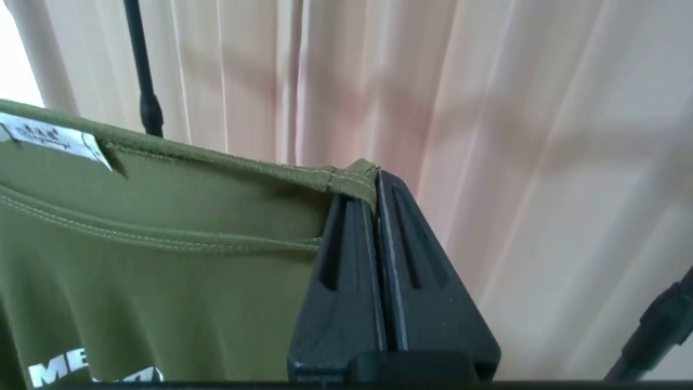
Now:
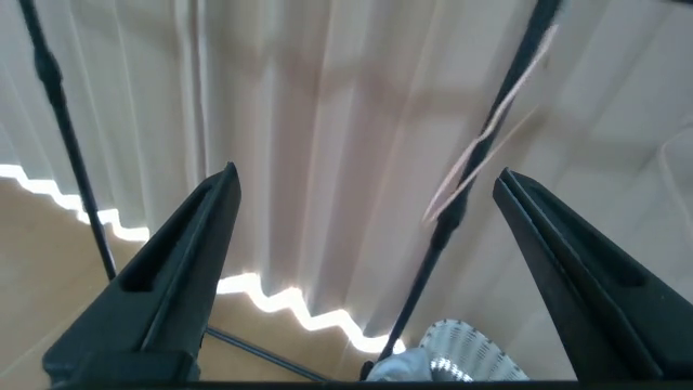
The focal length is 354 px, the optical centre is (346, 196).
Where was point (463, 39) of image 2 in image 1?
[639, 63]
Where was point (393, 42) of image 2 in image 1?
[533, 73]
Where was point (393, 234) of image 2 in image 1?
[514, 311]
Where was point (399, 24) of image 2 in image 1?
[542, 50]
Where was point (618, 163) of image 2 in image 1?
out of view
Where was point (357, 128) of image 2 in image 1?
[476, 178]
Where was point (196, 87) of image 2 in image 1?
[291, 132]
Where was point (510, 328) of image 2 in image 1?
out of view
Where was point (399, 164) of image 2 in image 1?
[529, 224]
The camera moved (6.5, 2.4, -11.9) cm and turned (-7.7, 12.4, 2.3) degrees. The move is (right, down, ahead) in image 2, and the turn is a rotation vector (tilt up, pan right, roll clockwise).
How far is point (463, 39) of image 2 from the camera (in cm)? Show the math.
Same point in image 1: (639, 63)
Lens distortion: small
With the camera's turn undone = (639, 63) rotated by (7.7, -12.4, -2.3) degrees = (535, 19)
Disparity in x = 535 - 463 = 72 px
Pixels from centre = 535 - 346 = 189 px
Depth = (focal length * move right - pixels from centre * move ahead) / disparity = (354 * 6.5 - 189 * (-11.9)) / 72 = (2301 - (-2249.1)) / 72 = 4550.1 / 72 = 63.2 cm
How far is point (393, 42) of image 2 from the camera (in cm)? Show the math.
Same point in image 1: (533, 73)
Lens distortion: small
With the camera's turn undone = (533, 73) rotated by (7.7, -12.4, -2.3) degrees = (446, 24)
Disparity in x = 446 - 393 = 53 px
Pixels from centre = 446 - 346 = 100 px
Depth = (focal length * move right - pixels from centre * move ahead) / disparity = (354 * 6.5 - 100 * (-11.9)) / 53 = (2301 - (-1190)) / 53 = 3491 / 53 = 65.9 cm
